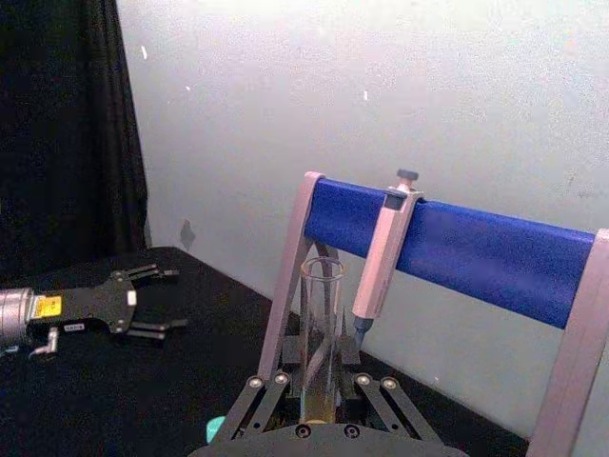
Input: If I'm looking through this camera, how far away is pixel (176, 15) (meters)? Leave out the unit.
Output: 0.735
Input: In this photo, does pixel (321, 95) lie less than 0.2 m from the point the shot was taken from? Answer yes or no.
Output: No.
